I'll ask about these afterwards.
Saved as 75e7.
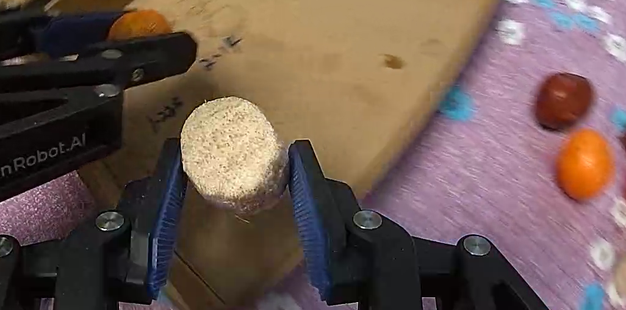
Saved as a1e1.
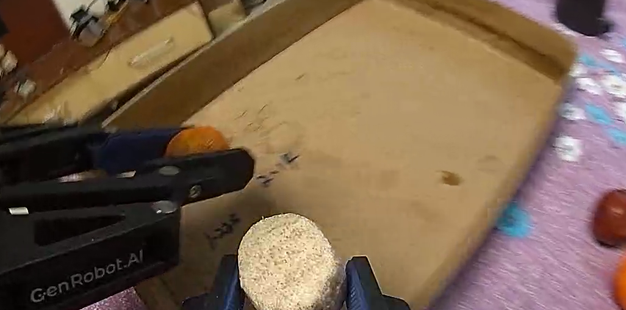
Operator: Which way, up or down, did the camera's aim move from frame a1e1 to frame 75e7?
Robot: down
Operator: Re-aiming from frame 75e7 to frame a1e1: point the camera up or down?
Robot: up
